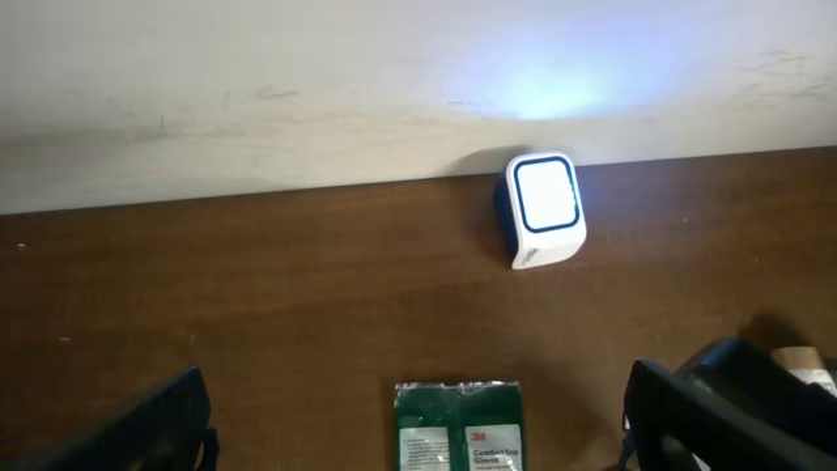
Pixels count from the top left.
Aim at the green packet near x=461, y=419 image vertical direction: down
side shift to align with the green packet near x=461, y=419 (millimeters): 43 to the right
fingertip plane to the green packet near x=461, y=419 (millimeters): 253
